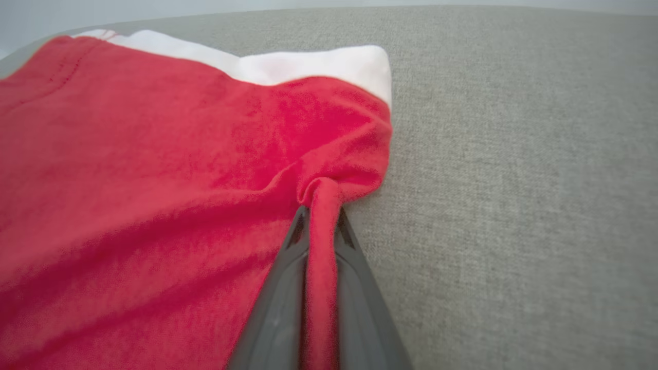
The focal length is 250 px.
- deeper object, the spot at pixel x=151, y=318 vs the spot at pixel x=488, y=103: The spot at pixel x=488, y=103
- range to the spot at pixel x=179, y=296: 9.3 centimetres
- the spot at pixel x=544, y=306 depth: 7.8 centimetres
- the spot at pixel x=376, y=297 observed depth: 6.5 centimetres
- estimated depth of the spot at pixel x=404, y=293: 8.7 centimetres
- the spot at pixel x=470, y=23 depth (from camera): 17.5 centimetres
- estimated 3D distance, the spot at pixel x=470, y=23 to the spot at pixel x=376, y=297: 20.9 centimetres
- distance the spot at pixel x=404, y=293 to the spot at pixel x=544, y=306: 4.4 centimetres
